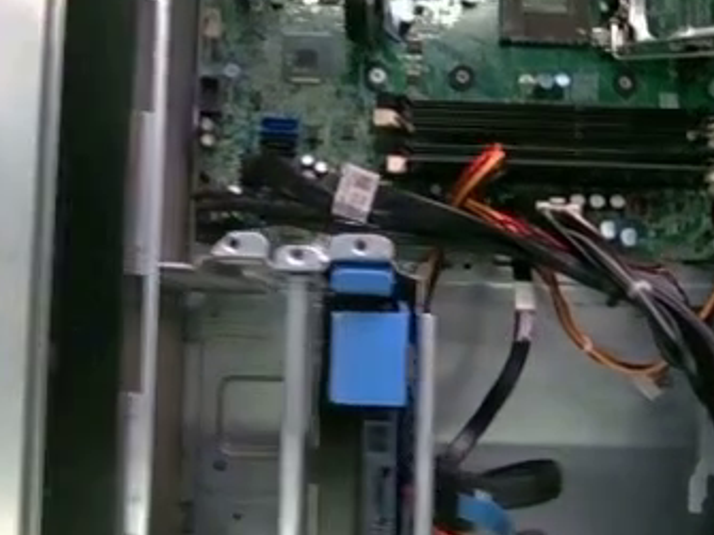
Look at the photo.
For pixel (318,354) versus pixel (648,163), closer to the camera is pixel (318,354).
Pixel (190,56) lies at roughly 0.376 meters from the camera.
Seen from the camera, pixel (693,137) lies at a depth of 0.378 meters.
